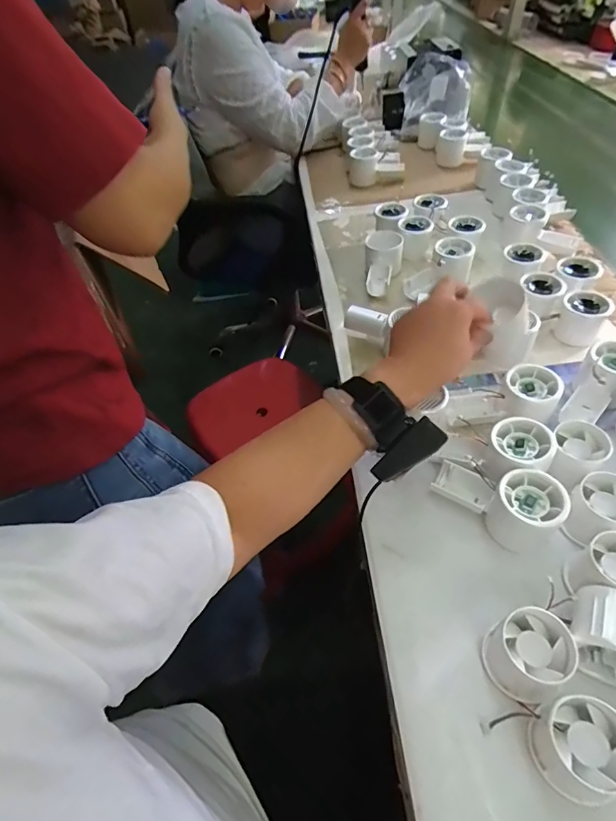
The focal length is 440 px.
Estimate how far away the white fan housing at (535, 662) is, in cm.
34.0
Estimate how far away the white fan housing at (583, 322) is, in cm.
57.2
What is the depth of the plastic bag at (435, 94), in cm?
102.2
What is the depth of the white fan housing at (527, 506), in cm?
40.2
